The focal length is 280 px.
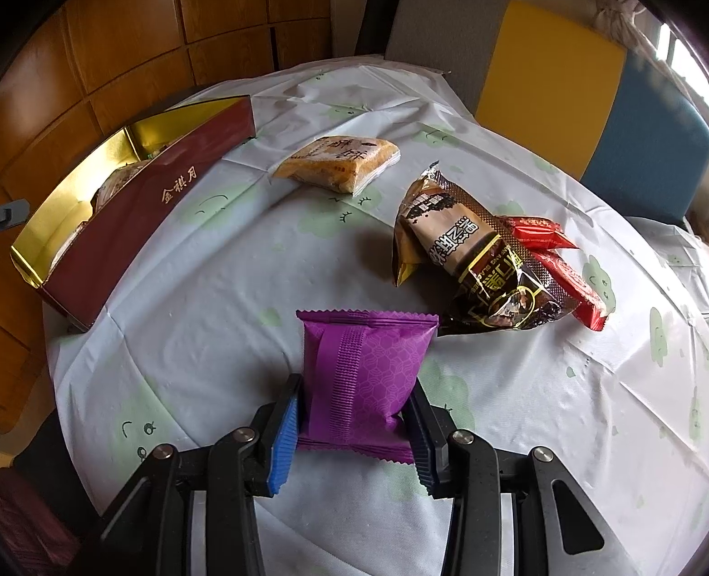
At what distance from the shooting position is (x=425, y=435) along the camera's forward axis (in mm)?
76

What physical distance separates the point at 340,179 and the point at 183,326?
136 millimetres

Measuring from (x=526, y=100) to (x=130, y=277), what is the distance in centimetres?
93.9

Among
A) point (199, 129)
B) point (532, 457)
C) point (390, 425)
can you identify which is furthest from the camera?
point (199, 129)

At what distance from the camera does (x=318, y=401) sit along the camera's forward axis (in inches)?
3.65

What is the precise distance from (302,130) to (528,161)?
0.851 ft

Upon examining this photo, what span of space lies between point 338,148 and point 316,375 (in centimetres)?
17.7

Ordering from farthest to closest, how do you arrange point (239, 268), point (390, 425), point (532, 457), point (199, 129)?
point (199, 129)
point (239, 268)
point (390, 425)
point (532, 457)

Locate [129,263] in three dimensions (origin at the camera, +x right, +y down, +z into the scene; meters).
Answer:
(-0.171, -0.023, 0.161)

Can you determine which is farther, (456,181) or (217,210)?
(456,181)

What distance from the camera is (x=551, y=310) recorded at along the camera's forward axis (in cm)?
12.1

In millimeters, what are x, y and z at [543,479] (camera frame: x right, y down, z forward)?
(53, 51, 50)

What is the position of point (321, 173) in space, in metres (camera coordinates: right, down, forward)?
(-0.023, -0.082, 0.186)

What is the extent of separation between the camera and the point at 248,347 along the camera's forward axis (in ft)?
0.427

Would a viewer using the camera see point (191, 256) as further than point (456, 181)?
No

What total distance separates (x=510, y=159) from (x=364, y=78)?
0.305m

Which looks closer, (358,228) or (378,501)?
(378,501)

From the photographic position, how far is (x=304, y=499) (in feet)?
0.300

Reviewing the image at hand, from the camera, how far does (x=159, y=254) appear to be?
0.168 meters

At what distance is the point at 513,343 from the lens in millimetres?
138

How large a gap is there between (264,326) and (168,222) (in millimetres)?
137

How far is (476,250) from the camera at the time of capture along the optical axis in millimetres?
125

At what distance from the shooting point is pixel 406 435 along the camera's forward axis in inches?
3.62
